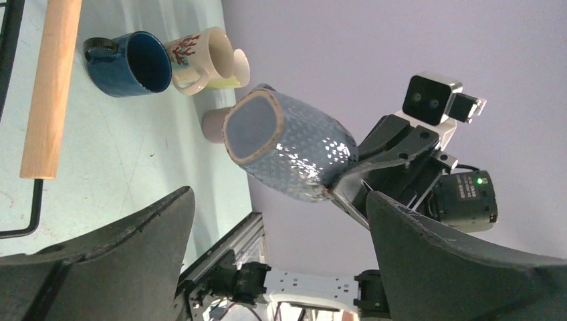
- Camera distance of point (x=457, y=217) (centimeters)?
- around 29 cm
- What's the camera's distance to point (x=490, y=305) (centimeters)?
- around 6 cm
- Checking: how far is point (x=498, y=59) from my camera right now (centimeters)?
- around 68 cm
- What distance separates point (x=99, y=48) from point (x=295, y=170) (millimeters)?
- around 365 mm
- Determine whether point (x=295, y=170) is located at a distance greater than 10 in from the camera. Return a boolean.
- false
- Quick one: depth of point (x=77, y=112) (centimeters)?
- around 41 cm
